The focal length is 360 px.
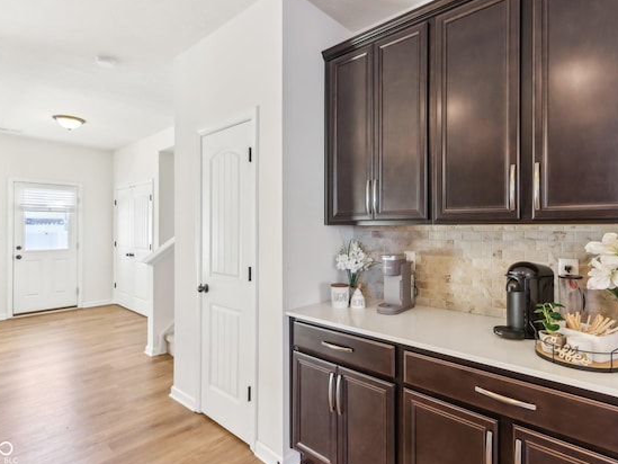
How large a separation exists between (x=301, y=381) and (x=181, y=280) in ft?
4.60

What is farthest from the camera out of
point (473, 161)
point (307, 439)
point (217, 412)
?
point (217, 412)

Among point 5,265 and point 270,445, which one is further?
point 5,265

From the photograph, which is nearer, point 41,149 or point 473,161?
point 473,161

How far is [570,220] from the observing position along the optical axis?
1364 mm

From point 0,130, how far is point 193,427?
5.22 m

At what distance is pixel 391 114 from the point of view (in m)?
1.94

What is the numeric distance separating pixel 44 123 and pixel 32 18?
2890 millimetres

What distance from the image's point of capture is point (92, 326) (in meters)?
5.11

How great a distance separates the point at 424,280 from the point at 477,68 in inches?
47.2

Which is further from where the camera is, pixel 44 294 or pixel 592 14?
pixel 44 294

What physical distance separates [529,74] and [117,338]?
493 cm

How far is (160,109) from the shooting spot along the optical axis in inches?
169

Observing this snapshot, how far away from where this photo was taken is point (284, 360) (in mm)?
2071

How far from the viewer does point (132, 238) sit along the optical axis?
603 cm

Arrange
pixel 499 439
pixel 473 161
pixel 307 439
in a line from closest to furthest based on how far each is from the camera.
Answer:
1. pixel 499 439
2. pixel 473 161
3. pixel 307 439

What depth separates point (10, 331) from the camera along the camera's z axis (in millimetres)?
4878

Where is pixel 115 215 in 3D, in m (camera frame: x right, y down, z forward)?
(-3.42, -0.29, 6.52)

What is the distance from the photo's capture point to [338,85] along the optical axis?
2200 millimetres

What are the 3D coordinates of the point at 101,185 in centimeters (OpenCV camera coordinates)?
(-362, -82, 646)

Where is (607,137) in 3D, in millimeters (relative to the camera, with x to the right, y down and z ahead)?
(1114, -351, 1277)

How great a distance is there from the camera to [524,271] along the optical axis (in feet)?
4.96

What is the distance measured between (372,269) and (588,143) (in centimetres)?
139
